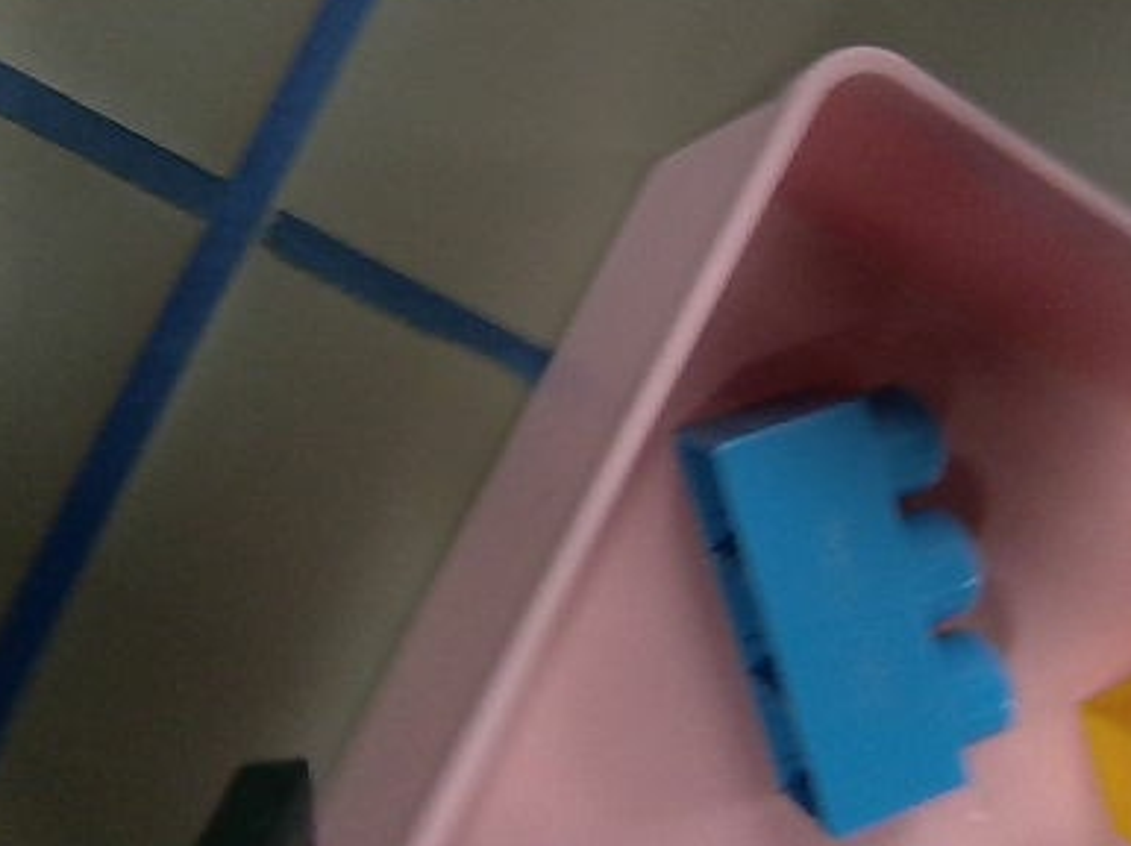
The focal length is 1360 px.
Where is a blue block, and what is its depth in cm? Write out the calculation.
Location: (841, 586)
Opposite edges: (798, 405), (920, 801)
Size in the image = √((920 - 798)² + (801 - 405)²) = 414 px
Real size ≈ 9.7 cm
Distance = focal length · real size / size in the image = 1360 · 9.7 / 414 = 31.9 cm
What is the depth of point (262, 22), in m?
0.302
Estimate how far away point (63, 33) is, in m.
0.291
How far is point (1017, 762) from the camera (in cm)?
36.0
